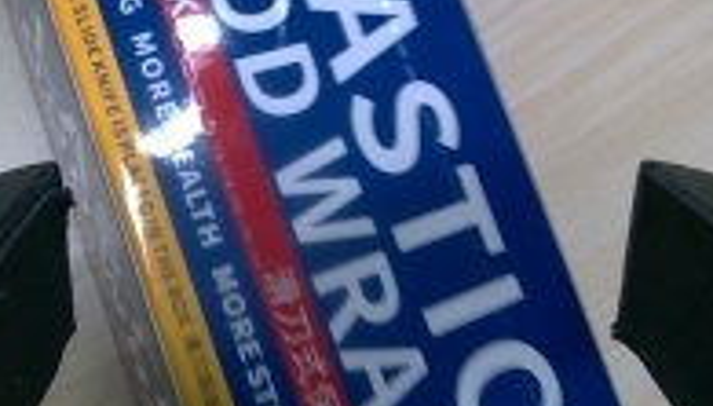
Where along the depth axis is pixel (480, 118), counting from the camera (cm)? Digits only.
10.2
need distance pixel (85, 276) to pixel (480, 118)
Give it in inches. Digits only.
2.8
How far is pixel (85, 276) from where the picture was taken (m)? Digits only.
0.131
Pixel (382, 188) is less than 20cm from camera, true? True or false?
true
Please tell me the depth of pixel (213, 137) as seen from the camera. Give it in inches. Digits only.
3.5
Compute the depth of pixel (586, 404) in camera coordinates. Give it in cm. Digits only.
10.0
